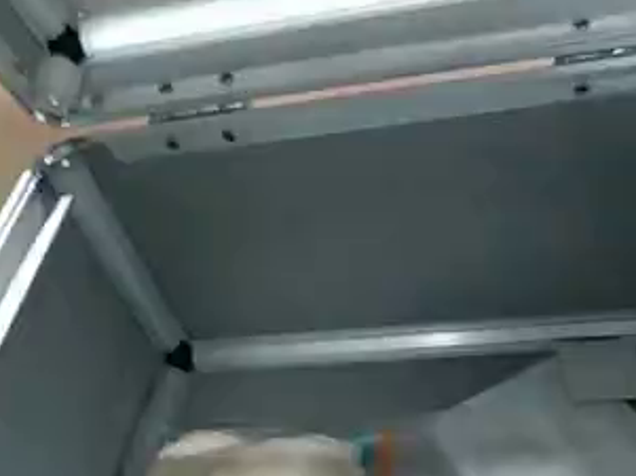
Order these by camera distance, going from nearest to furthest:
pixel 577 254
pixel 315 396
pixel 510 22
1. pixel 510 22
2. pixel 577 254
3. pixel 315 396

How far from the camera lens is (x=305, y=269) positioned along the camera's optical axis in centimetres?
31.2

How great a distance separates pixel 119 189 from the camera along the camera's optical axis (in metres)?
0.297

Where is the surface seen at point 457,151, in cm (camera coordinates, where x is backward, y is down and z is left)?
(-26.8, -2.7, -4.5)

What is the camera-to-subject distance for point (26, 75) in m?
0.279

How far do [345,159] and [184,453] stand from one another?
0.126m

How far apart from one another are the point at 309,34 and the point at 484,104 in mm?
61

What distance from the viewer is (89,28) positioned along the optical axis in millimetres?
293

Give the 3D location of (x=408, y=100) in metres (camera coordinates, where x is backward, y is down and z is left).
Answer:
(-0.260, -0.042, -0.028)

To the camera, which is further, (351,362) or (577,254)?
(351,362)

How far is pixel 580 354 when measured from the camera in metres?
0.302

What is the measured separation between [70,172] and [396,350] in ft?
0.454

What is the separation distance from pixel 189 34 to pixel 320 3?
45mm

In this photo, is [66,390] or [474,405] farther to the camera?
[474,405]

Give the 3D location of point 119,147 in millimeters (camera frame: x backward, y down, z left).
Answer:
(-286, -30, 67)

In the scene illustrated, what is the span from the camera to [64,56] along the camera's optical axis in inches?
11.50

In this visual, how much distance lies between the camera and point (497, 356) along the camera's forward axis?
314 millimetres

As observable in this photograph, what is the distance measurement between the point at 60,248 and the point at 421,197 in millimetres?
122

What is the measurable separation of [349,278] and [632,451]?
0.119 m

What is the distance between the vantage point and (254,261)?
0.313 meters

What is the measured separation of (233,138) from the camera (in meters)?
0.278

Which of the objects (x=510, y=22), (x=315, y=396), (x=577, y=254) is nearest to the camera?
(x=510, y=22)

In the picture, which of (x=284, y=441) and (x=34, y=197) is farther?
(x=284, y=441)
